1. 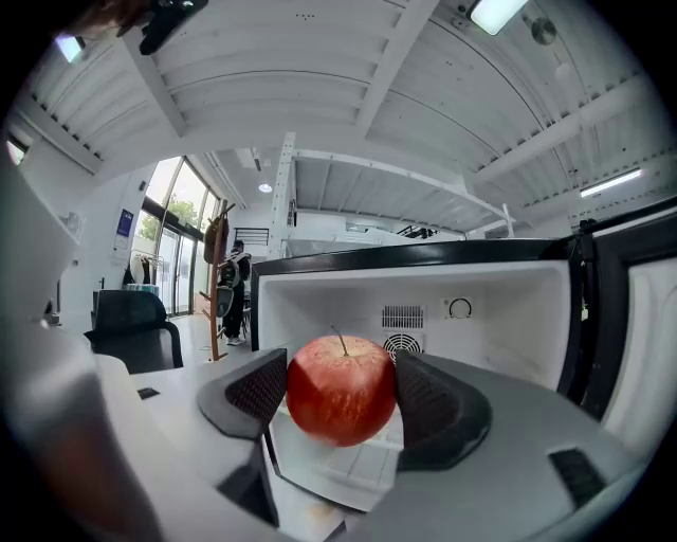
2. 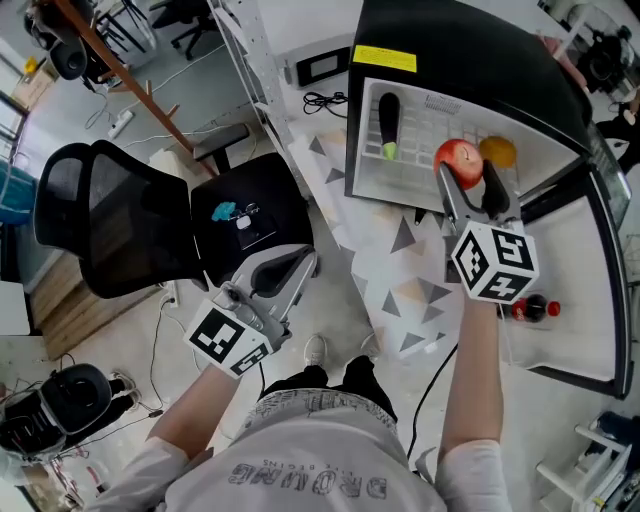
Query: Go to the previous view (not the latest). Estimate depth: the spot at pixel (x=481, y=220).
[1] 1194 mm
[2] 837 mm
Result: 1
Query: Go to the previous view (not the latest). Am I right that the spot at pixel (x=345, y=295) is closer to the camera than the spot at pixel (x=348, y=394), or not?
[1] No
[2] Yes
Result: 1
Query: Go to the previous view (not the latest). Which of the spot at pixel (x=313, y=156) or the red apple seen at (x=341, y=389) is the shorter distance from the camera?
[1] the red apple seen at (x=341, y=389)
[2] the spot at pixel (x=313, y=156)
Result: 1
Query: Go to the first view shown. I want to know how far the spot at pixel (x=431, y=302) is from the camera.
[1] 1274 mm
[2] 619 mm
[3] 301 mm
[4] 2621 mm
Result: 3
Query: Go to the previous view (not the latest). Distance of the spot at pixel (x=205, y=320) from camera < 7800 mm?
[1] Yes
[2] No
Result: 1
